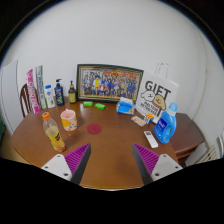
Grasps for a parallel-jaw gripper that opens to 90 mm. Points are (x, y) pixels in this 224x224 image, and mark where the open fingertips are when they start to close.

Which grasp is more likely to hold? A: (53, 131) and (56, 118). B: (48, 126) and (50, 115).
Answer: B

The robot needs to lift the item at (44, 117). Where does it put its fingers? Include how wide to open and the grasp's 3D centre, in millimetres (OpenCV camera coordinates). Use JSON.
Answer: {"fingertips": [[39, 123], [56, 120]], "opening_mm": 79, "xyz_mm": [-248, 40, 261]}

